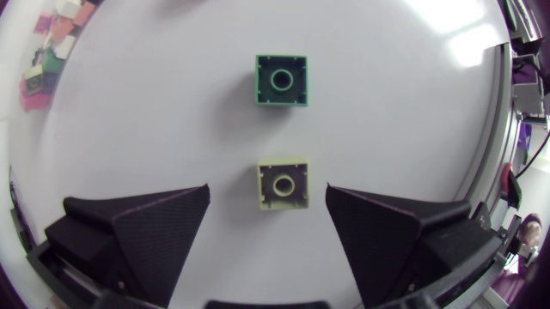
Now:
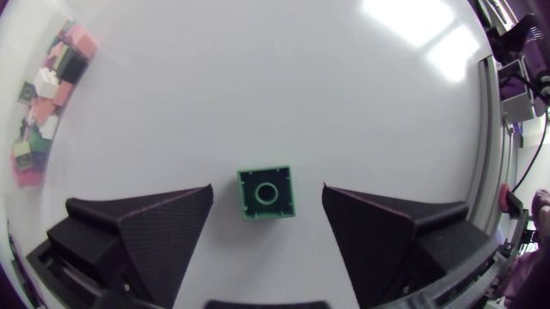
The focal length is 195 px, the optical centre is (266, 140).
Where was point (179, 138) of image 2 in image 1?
[200, 36]
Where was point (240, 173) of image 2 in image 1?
[258, 58]
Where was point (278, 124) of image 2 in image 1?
[297, 30]
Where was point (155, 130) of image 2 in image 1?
[178, 30]
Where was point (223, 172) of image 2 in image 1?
[239, 66]
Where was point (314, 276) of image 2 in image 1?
[317, 193]
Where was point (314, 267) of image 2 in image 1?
[319, 181]
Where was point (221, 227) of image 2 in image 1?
[229, 122]
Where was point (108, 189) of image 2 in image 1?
[119, 91]
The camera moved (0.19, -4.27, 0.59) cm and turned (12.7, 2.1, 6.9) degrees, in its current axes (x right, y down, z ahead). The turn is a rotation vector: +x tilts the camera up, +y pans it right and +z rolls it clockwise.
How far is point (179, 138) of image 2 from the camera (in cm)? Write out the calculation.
Match in image 1: (200, 36)
Lens distortion: too large to triangulate
Estimated depth ≈ 13.6 cm
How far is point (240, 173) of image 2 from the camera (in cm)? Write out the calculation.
Match in image 1: (258, 58)
Lens distortion: too large to triangulate
Estimated depth ≈ 11.2 cm
